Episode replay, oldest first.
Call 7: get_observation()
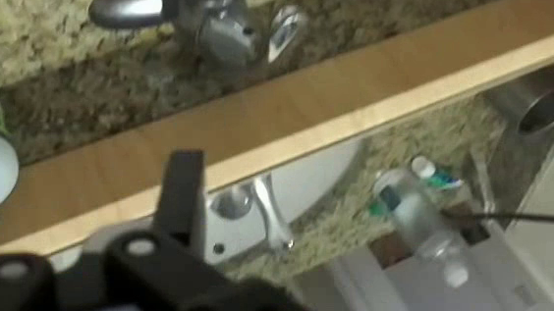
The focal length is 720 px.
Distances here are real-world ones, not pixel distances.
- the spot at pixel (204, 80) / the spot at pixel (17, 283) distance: 446 mm
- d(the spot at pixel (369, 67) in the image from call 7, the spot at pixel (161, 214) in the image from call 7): 449 mm
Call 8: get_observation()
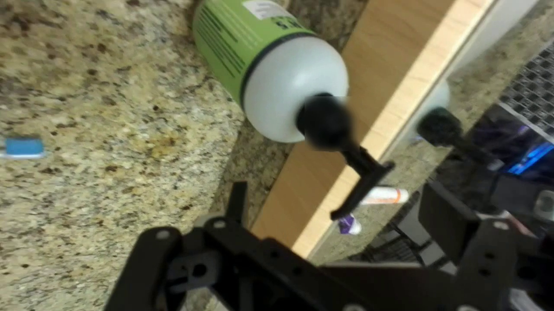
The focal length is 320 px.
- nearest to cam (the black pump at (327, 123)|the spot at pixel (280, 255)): The spot at pixel (280, 255)
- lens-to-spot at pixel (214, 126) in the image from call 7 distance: 518 mm
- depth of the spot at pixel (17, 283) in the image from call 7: 105 mm
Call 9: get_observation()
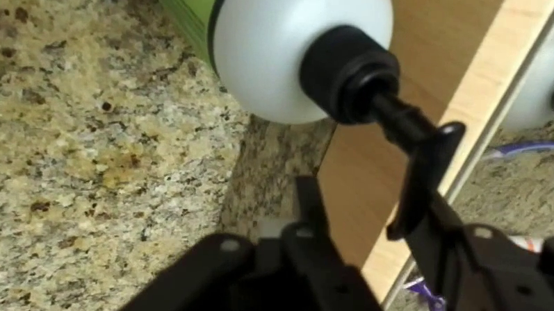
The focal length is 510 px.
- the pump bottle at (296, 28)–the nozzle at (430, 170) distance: 61 mm
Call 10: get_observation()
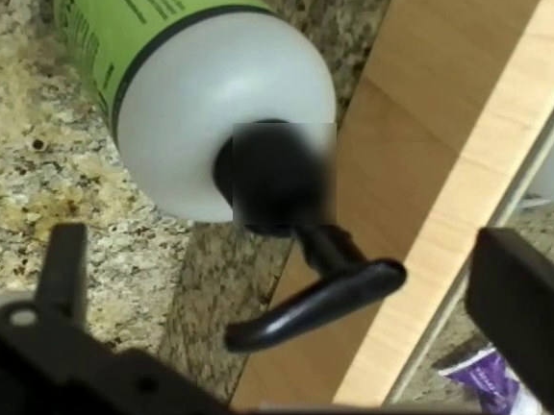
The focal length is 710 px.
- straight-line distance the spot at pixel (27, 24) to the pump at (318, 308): 185 mm
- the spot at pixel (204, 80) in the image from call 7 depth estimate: 544 mm
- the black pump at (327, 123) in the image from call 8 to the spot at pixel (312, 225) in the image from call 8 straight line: 127 mm
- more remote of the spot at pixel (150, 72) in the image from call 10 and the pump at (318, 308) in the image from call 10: The spot at pixel (150, 72) in the image from call 10
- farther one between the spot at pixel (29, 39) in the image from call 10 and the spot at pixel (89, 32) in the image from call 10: The spot at pixel (29, 39) in the image from call 10
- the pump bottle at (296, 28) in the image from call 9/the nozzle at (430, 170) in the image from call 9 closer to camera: The nozzle
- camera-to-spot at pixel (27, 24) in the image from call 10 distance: 272 mm
